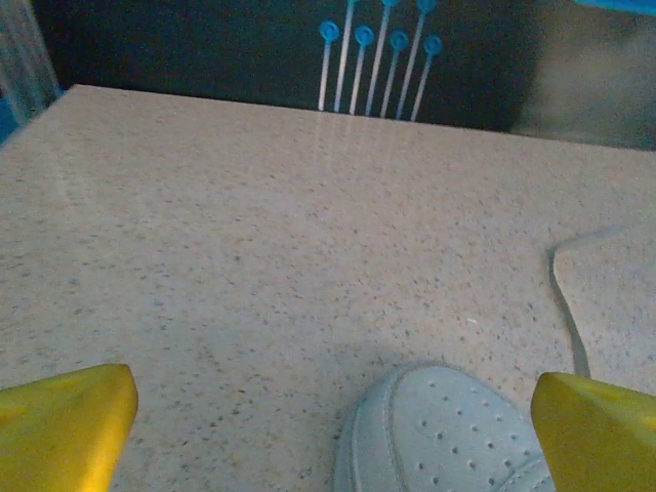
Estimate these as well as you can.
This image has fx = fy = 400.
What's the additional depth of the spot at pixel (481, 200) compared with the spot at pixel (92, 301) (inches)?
~5.1 inches

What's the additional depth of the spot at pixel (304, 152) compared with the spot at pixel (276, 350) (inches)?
~6.3 inches

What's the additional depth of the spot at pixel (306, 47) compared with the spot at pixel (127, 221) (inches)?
~5.0 inches

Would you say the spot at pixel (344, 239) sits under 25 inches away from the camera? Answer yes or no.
yes

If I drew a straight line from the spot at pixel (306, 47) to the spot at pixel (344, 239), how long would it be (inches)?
~9.4 inches

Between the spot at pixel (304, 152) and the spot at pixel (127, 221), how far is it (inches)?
~7.0 inches

